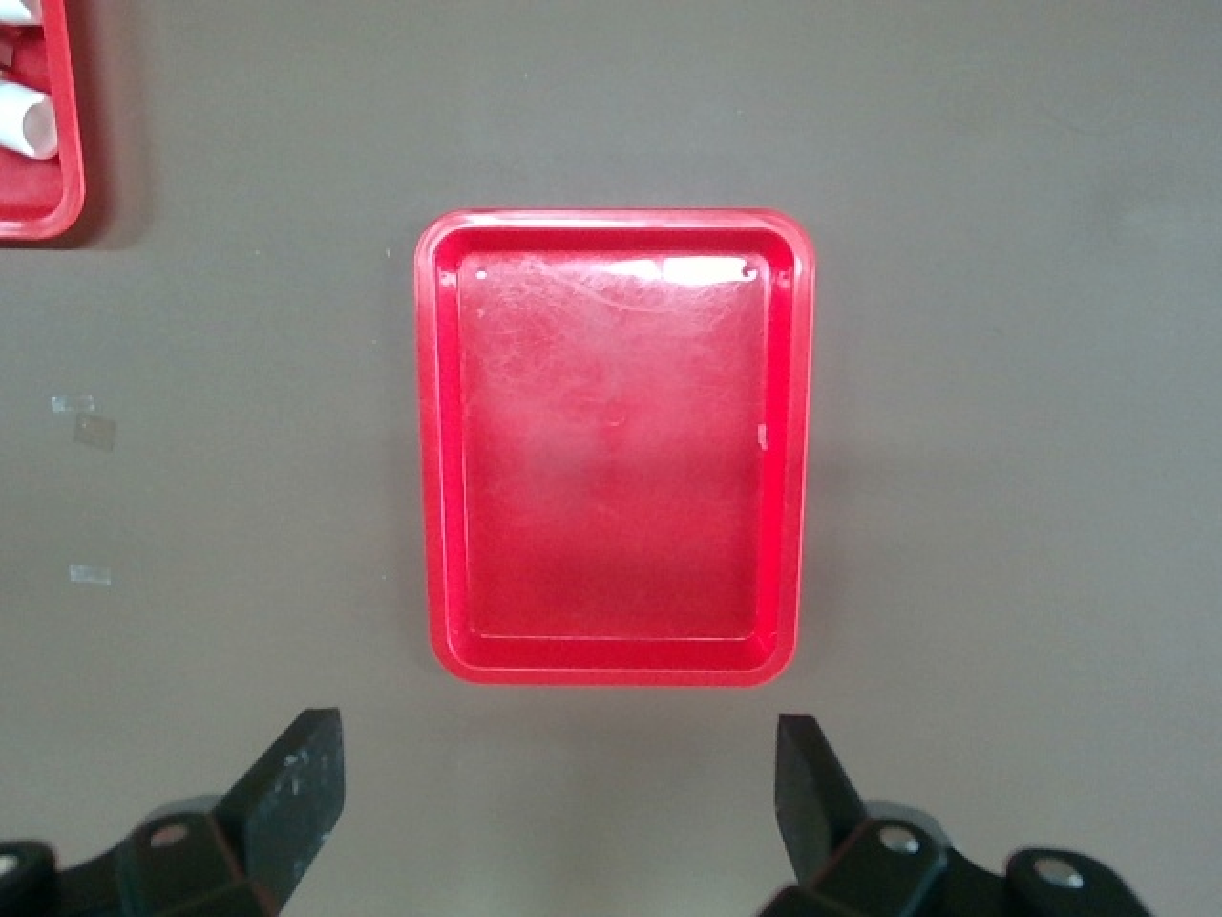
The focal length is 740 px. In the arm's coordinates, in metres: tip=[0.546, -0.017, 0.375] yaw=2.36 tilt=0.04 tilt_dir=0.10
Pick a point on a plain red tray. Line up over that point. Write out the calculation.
Plain red tray: at (617, 354)
Going straight down, the gripper lands at: (610, 465)
Error right in the image ≈ 0.007 m
Error up in the image ≈ 0.080 m
Image right, in the arm's axes = (cos(yaw), sin(yaw)) = (cos(2.36), sin(2.36)) = (-0.710, 0.704)
Image up, in the arm's axes = (-sin(yaw), cos(yaw)) = (-0.704, -0.710)
Move = error right × image right + error up × image up = 0.007 × (-0.710, 0.704) + 0.080 × (-0.704, -0.710) = (-0.061, -0.052) m
New position = tip + move = (0.546, -0.017) + (-0.061, -0.052) = (0.485, -0.069) m
Distance to move = √((-0.061)² + (-0.052)²) = 0.080 m
Already lined up (within 0.02 m)? 0.080 ≥ 0.02, so no
